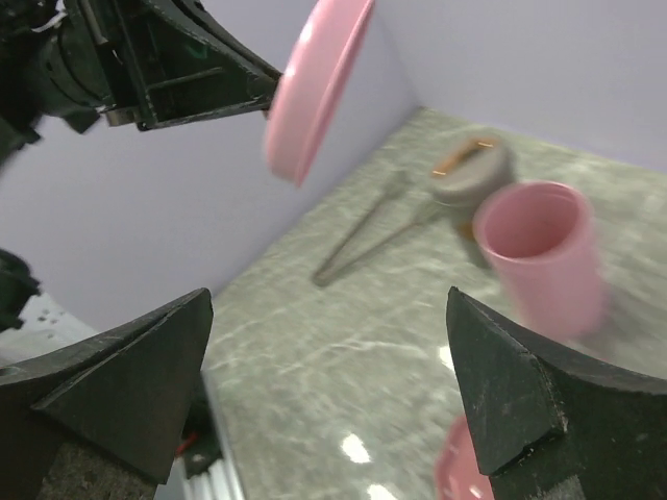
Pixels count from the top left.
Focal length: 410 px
> Along the approach axis only, how far from the fingertips to the grey lid at (485,171)?
1. 65.1 cm 2. 29.4 cm 3. 43.7 cm 4. 96.9 cm
2
> Along the approach axis only, how far from the fingertips to the pink lid at (311,85)?
1. 2.1 cm 2. 3.3 cm 3. 5.4 cm 4. 8.7 cm
4
> hmm, the grey lid at (485,171)... left of my hand or right?
1. left 2. right
2
> Is the pink lid at (311,85) within 5 cm of the gripper's line of approach?
1. Yes 2. No
1
